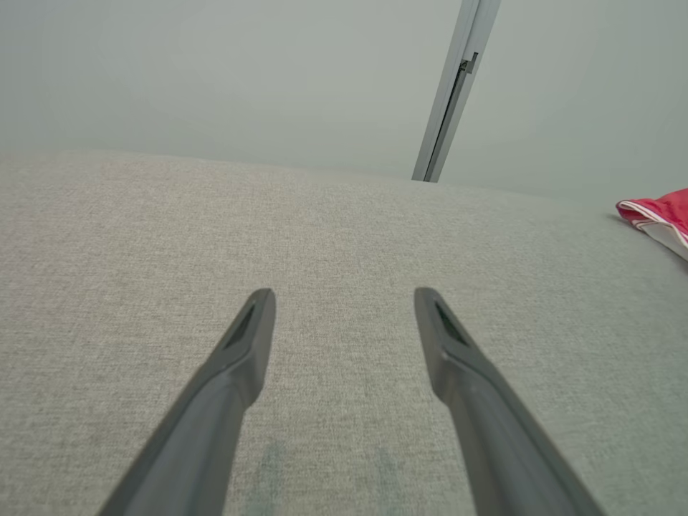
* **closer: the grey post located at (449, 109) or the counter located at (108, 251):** the counter
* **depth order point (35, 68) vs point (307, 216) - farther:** point (35, 68)
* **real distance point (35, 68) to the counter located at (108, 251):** 56.9cm
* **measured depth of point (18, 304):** 18.6cm
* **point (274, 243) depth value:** 26.4cm
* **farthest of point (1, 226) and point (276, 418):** point (1, 226)
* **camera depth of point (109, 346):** 17.3cm
